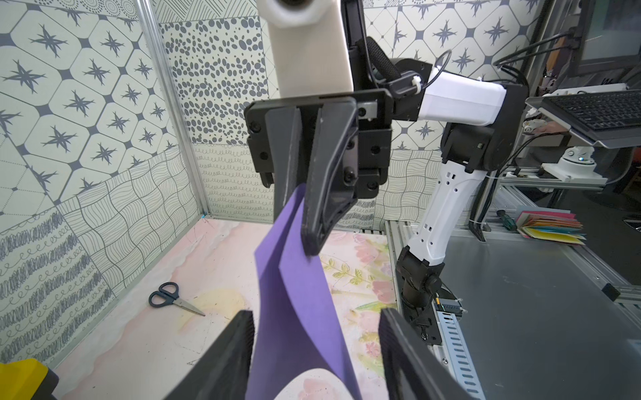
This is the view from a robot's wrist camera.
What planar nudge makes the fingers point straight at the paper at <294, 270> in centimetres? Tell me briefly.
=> That's 0.8 centimetres to the left and 2.8 centimetres up.
